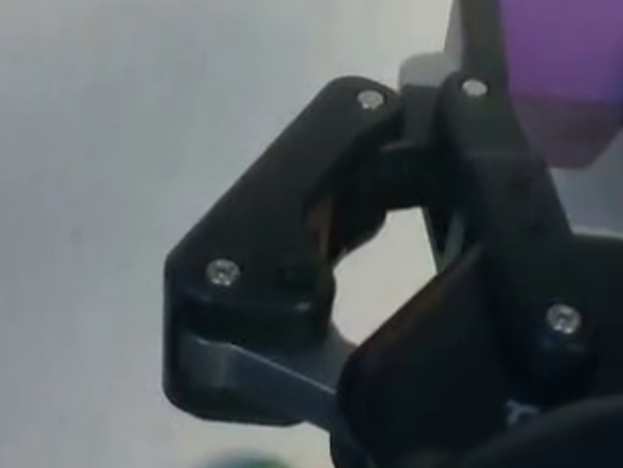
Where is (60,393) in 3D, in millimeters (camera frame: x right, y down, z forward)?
(-89, 56, 449)

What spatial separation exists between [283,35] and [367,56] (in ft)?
0.09

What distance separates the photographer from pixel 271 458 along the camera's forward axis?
46.9 cm

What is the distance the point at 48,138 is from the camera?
15.85 inches

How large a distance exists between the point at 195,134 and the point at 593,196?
0.14m

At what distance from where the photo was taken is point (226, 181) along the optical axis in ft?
1.36

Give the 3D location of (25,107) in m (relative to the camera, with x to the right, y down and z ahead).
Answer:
(-0.089, -0.039, 0.397)

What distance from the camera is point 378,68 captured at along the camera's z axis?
398 millimetres

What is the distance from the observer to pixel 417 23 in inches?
15.41

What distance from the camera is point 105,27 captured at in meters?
0.39

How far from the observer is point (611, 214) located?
0.44 metres

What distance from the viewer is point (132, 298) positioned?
43.2 centimetres

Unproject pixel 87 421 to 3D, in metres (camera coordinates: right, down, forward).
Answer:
(-0.080, 0.068, 0.455)

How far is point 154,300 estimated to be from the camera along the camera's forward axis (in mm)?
434
